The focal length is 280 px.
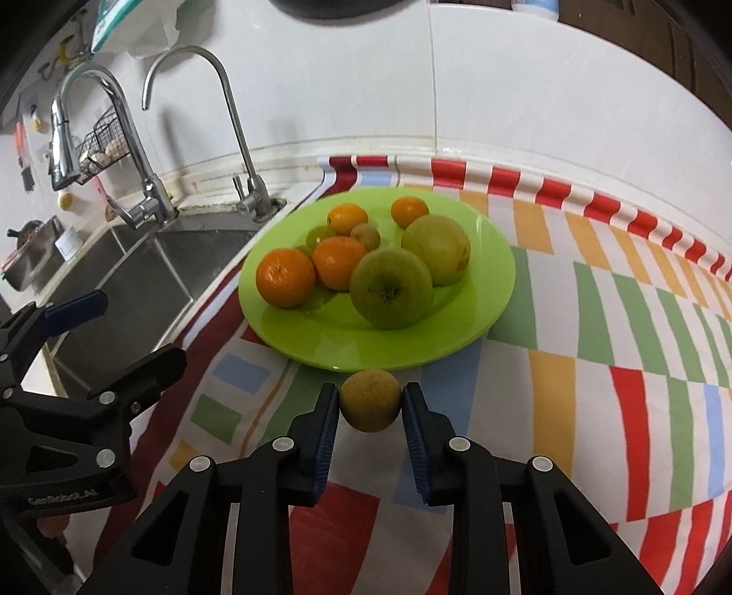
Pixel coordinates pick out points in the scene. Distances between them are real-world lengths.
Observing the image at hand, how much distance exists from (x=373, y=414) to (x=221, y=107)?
50.5cm

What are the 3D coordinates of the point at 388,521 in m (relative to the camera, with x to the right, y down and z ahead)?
(0.009, 0.101, 0.111)

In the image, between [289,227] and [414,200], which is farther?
[289,227]

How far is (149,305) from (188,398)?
19.9 cm

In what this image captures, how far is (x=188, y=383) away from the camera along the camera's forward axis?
6.78 inches

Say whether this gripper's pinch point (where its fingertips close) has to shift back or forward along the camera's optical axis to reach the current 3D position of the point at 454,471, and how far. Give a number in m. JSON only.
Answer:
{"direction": "back", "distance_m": 0.058}

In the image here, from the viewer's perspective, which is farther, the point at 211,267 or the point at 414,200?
the point at 211,267

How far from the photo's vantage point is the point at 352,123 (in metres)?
0.31

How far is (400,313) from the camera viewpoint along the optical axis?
6.26 inches

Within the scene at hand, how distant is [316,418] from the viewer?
9.4 centimetres

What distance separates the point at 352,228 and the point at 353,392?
0.16 meters

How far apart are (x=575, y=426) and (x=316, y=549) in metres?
0.16

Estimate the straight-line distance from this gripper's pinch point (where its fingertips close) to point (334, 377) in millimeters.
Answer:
46

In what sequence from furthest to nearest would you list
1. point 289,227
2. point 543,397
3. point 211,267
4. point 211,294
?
point 211,267
point 289,227
point 211,294
point 543,397

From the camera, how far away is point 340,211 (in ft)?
0.78

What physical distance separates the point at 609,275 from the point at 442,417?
0.809ft

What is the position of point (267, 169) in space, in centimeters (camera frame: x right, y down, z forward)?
(-16.5, -23.6, 39.1)

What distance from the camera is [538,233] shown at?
0.25 m

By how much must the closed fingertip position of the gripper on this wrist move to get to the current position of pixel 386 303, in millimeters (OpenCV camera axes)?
(8, -43, 28)

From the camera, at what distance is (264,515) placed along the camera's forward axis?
4.9 cm

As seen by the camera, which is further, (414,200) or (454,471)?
(414,200)

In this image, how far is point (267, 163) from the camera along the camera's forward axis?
383 millimetres

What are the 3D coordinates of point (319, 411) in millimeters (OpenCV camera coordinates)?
(-18, 35, 98)

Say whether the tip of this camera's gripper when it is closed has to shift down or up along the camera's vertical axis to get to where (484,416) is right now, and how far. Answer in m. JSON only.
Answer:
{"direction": "down", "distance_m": 0.020}

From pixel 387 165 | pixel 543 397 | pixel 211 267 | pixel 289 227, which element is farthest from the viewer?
pixel 387 165

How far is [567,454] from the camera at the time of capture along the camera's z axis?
4.58 inches

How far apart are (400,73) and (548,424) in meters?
0.37
